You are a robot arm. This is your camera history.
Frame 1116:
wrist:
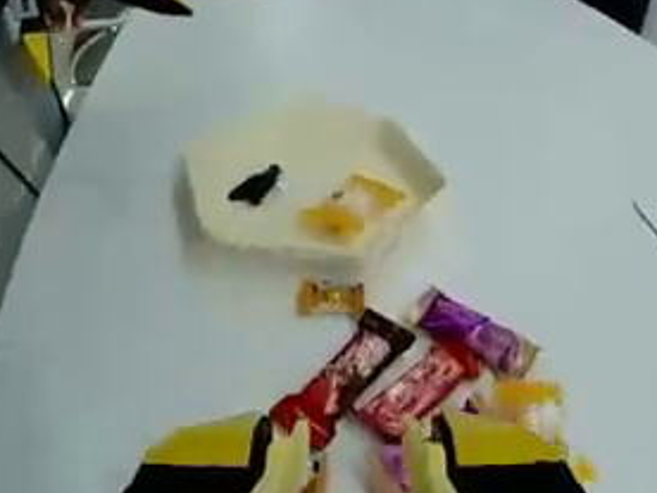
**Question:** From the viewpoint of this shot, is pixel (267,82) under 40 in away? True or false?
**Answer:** true

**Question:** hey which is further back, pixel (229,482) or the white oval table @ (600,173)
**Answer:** It would be the white oval table @ (600,173).

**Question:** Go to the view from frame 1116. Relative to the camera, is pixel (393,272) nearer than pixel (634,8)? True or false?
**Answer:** true

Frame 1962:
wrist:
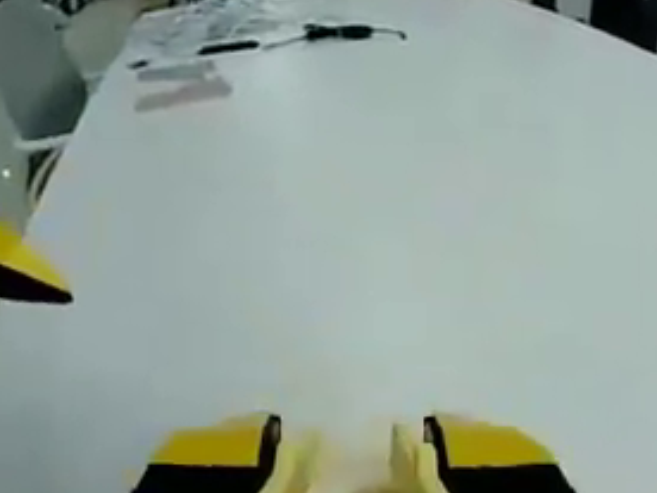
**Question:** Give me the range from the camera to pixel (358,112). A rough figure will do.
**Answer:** 25 in from the camera.

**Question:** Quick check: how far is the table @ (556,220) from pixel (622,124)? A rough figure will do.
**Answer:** Somewhere around 12 in.

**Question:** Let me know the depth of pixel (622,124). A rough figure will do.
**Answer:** It's roughly 24 in from the lens.

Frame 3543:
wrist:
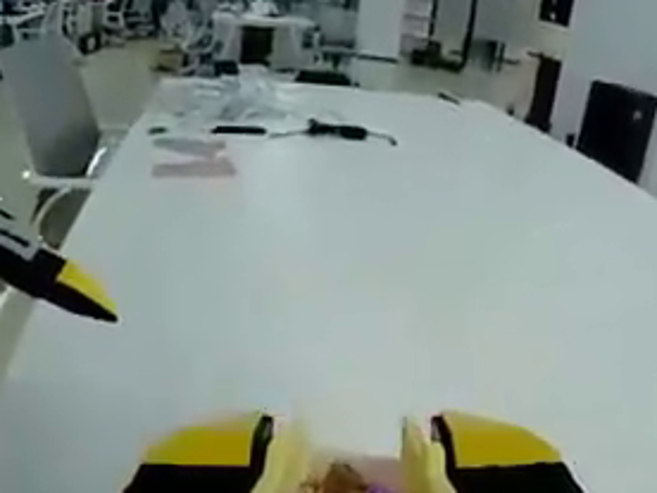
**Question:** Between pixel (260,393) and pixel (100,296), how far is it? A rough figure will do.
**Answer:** It's about 7 in.

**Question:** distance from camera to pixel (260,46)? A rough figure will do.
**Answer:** I'd say 208 in.

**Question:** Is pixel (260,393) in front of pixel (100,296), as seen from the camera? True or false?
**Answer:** false

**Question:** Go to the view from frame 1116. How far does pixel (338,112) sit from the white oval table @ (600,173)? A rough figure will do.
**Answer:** The distance is about 12 in.

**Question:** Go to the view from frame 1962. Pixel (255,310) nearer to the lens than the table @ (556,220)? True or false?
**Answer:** true

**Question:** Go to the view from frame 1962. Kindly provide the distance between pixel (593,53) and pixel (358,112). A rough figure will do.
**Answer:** roughly 25 in

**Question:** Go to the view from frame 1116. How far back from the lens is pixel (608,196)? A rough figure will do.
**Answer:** Looks like 18 in.

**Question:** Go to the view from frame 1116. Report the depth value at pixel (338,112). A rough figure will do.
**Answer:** That's 19 in.

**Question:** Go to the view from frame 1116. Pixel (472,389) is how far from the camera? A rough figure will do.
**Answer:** 12 in, roughly.

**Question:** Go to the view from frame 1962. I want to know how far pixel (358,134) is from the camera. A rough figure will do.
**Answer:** The camera is 23 in from pixel (358,134).

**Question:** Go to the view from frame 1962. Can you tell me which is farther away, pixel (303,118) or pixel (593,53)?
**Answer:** My answer is pixel (593,53).

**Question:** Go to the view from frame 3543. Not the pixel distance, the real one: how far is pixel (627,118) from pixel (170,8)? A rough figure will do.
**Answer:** They're about 220 in apart.

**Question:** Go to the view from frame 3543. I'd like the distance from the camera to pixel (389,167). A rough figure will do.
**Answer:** I'd estimate 39 in.

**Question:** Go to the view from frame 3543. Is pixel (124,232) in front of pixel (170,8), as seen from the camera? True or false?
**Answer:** true

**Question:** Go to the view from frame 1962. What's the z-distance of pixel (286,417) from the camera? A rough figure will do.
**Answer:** About 11 in from the camera.

